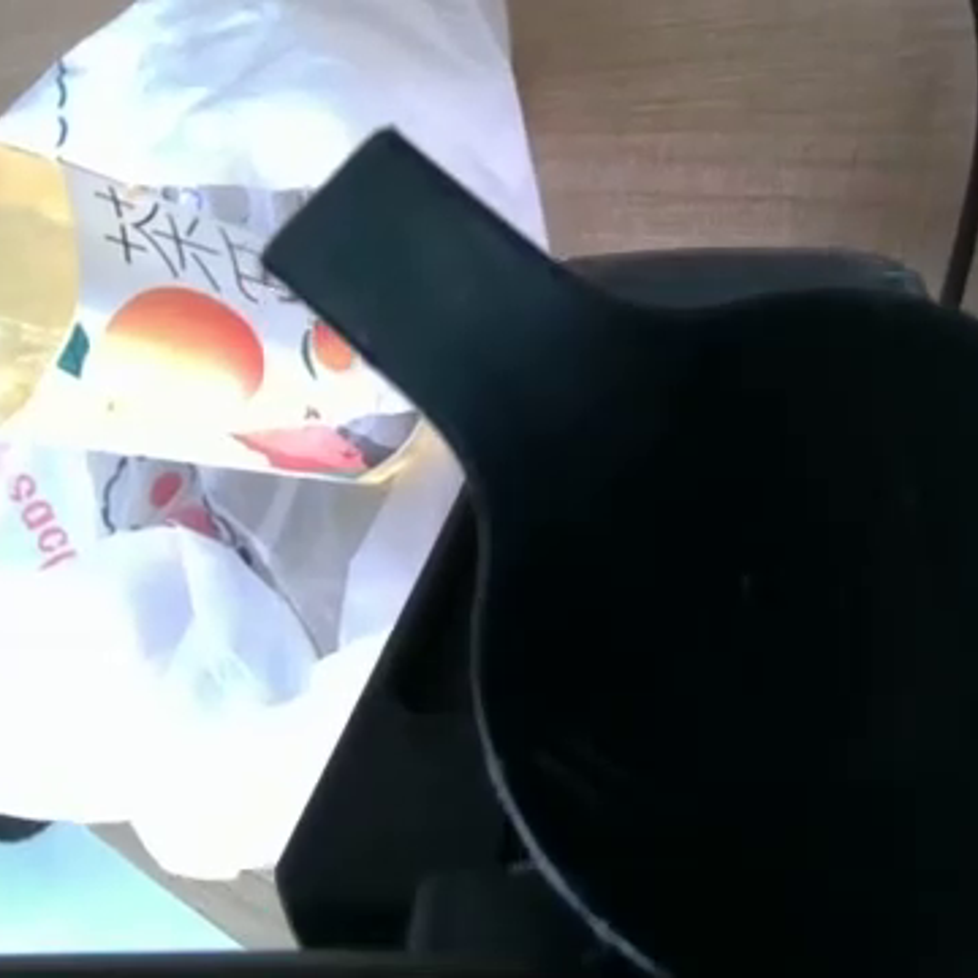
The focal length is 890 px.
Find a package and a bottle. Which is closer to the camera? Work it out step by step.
Package: at (126, 615), depth: about 32.9 cm
Bottle: at (71, 313), depth: about 20.0 cm
Comparison: 20.0 < 32.9
Closer to the camera: bottle
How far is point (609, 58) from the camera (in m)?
0.296
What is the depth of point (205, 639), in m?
0.318
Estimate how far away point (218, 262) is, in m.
0.231
